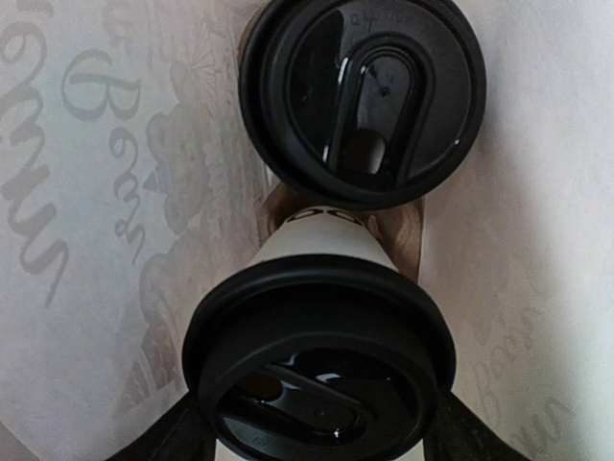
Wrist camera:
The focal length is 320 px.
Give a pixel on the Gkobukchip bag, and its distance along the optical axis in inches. I can't see the Gkobukchip bag here.
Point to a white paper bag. 87,192
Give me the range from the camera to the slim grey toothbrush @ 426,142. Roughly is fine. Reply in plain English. I can't tell, because I don't see any slim grey toothbrush.
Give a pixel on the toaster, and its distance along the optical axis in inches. I don't see any toaster in this image.
